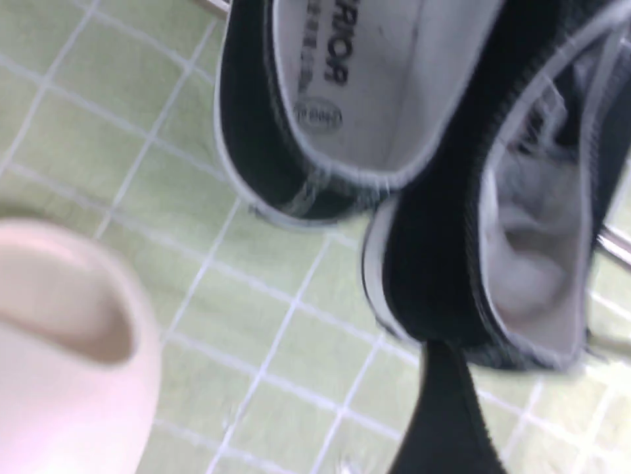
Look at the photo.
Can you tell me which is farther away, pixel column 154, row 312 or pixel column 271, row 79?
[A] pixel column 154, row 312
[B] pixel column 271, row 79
A
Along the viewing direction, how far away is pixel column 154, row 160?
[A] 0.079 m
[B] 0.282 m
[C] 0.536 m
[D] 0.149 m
B
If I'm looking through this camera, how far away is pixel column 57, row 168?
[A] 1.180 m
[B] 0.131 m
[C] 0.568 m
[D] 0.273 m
D
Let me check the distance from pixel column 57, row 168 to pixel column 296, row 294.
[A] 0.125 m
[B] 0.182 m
A
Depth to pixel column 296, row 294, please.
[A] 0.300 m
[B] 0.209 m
A
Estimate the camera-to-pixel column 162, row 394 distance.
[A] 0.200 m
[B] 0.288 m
B
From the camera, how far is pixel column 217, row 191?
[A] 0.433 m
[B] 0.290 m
B
